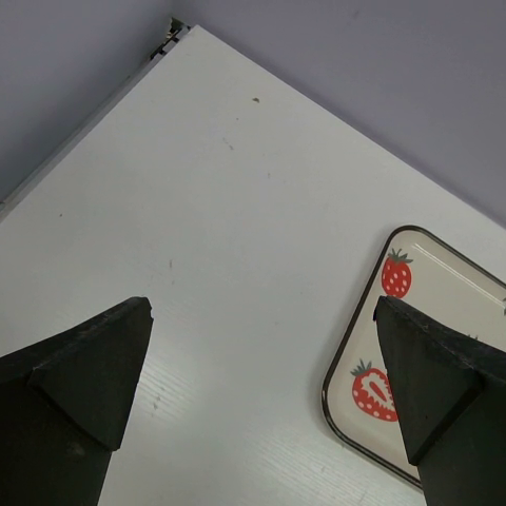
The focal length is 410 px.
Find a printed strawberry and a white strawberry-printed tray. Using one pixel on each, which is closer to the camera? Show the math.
Printed strawberry: pixel (371, 389), depth: about 42.1 cm
White strawberry-printed tray: pixel (420, 271), depth: about 49.0 cm
Depths: 42.1 < 49.0
Closer: printed strawberry
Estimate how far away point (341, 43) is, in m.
0.471
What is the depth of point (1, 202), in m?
0.419
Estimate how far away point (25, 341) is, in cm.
34.5
